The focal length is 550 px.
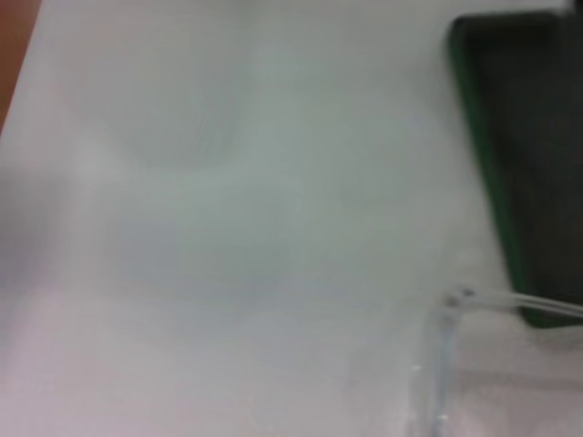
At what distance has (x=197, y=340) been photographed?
9.95 inches

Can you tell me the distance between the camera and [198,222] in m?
0.27

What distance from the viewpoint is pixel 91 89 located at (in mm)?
294

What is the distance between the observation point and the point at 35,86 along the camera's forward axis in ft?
0.96

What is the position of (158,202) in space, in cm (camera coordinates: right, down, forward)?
(-6.9, -0.9, 27.5)

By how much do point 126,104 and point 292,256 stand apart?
12.0 centimetres

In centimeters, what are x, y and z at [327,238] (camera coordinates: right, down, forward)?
(1.5, 0.9, 27.3)

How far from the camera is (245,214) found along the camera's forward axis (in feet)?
0.90

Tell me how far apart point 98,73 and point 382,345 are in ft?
0.67

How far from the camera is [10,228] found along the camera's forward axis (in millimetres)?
266

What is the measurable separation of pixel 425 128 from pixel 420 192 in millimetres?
38

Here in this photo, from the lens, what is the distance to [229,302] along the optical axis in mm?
260

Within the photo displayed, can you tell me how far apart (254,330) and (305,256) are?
44 mm

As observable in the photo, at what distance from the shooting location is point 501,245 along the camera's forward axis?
279mm

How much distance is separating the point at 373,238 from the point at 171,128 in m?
0.12

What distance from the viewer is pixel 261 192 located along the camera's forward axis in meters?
0.28

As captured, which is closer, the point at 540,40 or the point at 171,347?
the point at 171,347

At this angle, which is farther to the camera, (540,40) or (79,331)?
(540,40)

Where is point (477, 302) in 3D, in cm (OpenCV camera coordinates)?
(8.7, 3.9, 26.7)

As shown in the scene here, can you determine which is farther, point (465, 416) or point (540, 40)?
point (540, 40)

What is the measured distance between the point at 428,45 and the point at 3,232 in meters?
0.24
